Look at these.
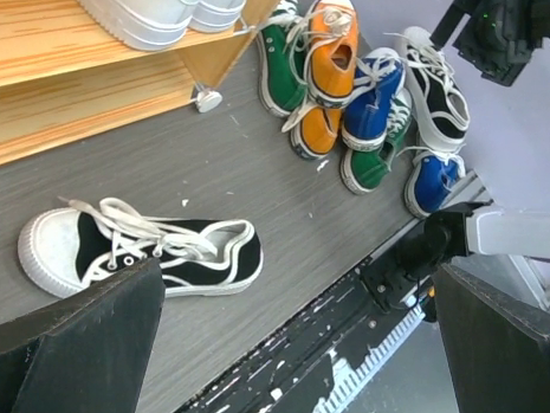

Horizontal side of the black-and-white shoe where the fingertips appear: right
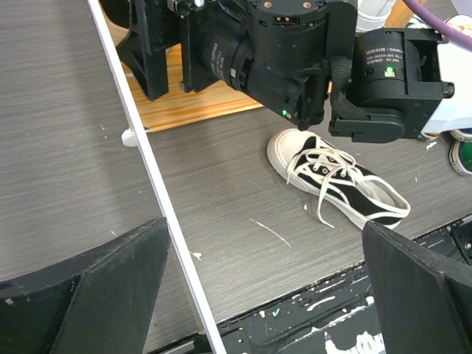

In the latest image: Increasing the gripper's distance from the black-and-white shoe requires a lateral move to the left.
